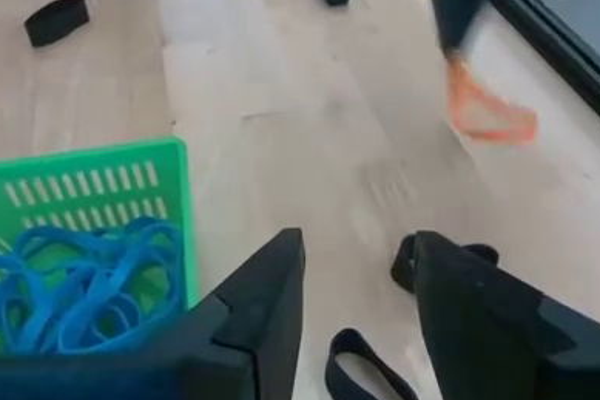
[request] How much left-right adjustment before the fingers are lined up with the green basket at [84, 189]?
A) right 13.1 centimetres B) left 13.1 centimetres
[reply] B) left 13.1 centimetres
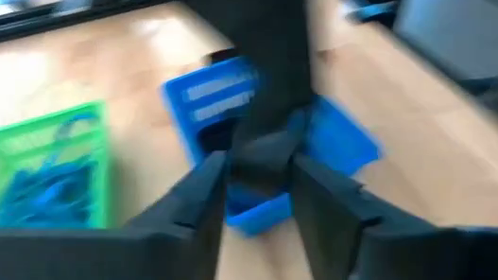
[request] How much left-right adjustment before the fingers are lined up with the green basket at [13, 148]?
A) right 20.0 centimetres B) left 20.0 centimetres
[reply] B) left 20.0 centimetres
